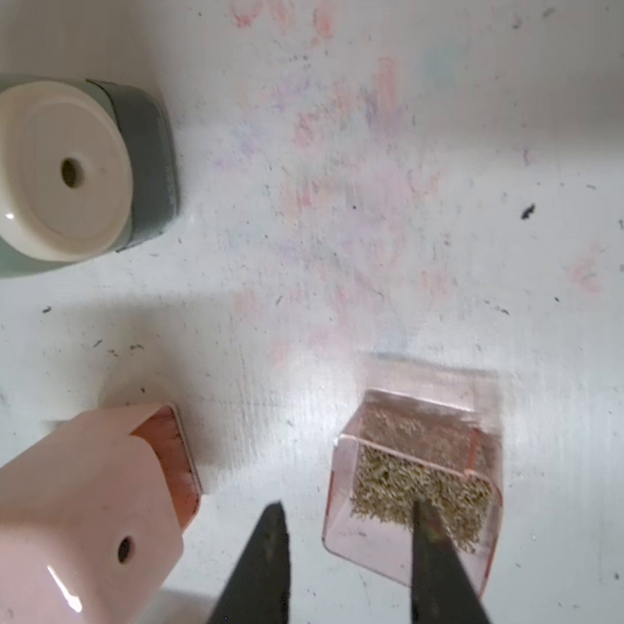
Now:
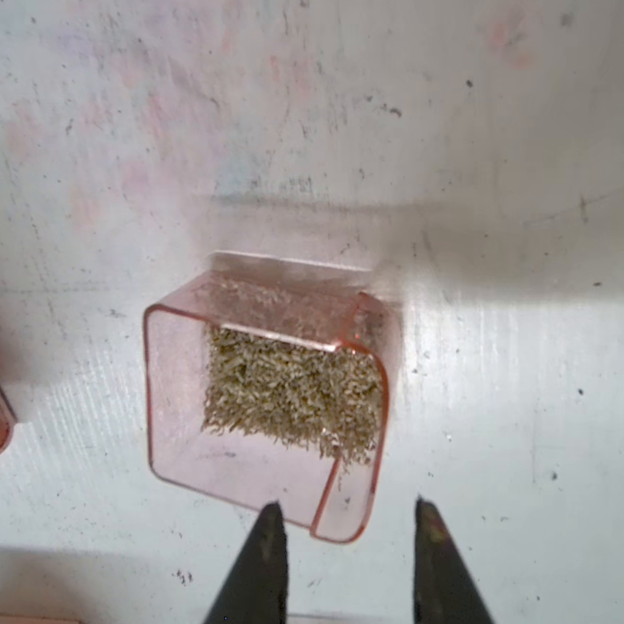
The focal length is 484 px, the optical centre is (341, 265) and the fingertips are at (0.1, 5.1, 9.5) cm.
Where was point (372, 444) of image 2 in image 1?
[476, 538]
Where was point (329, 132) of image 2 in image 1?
[458, 320]
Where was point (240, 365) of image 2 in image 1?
[384, 472]
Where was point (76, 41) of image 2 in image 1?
[292, 250]
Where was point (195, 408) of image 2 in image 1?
[347, 499]
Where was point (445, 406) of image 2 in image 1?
[531, 514]
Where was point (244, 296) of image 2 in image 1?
[391, 423]
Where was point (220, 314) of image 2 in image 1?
[373, 435]
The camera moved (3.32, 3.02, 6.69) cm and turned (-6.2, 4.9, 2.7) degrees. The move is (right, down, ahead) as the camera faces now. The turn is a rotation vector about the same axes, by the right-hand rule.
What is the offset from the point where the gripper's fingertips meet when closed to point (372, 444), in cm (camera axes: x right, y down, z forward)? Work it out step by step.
In image 1: (476, 538)
Lens distortion: small
With the camera's turn undone = (476, 538) rotated by (6.2, -4.9, -2.7) degrees = (437, 463)
Shift in x = 437 - 372 = 65 px
Pixels from centre = 437 - 341 = 96 px
Depth = (focal length · move right - pixels from centre · move ahead) / shift = (484 · 3.32 - 96 · 6.69) / 65 = (1606.88 - 642.24) / 65 = 964.64 / 65 = 14.8 cm
Right of the camera ≈ 1.0 cm
Down from the camera ≈ 5.2 cm
Offset = (right, down, depth) - fingertips = (1.0, 5.2, 14.8) - (0.1, 5.1, 9.5) = (0.9, 0.1, 5.3) cm
Would the fingertips close on that exact spot? no
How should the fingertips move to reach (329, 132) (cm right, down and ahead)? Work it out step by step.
In image 1: (458, 320)
Lens distortion: small, but non-square pixels can throw off triangulation
Estimated depth ≈ 12.8 cm
Right of the camera ≈ -0.3 cm
Down from the camera ≈ -3.3 cm
Offset = (right, down, depth) - fingertips = (-0.3, -3.3, 12.8) - (0.1, 5.1, 9.5) = (-0.4, -8.4, 3.3) cm
Would the fingertips close on that exact spot? no
